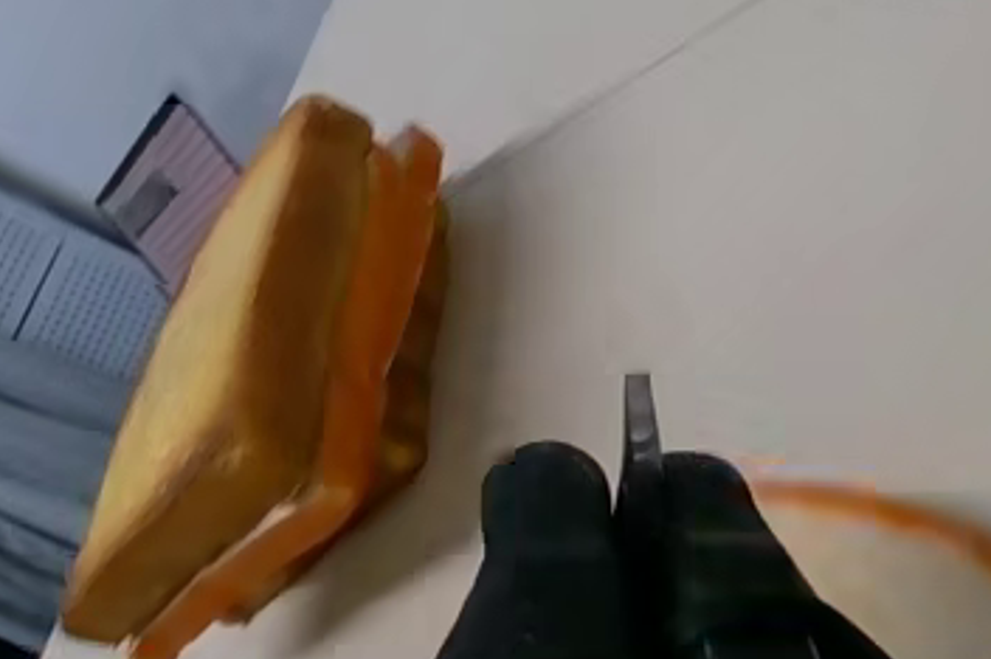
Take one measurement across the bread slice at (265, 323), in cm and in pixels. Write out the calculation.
True size ≈ 14.2 cm
Edges: (145, 625), (350, 113)
Size in the image = √((350 − 145)² + (625 − 113)²) = 552 px
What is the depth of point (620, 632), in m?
0.067
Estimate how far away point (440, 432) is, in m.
0.282
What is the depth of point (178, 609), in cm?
27.7
